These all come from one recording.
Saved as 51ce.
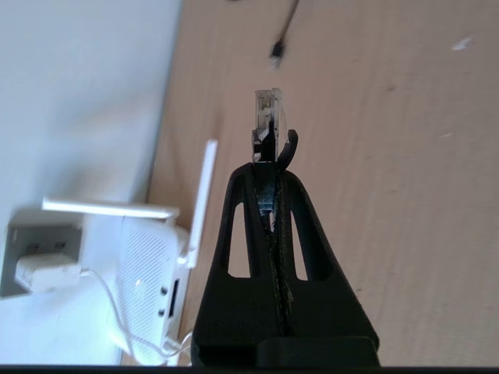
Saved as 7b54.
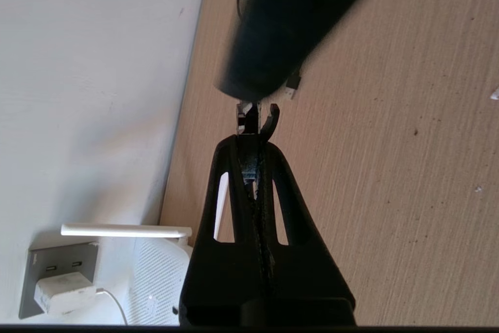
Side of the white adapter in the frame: left.
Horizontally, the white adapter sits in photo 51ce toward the left.
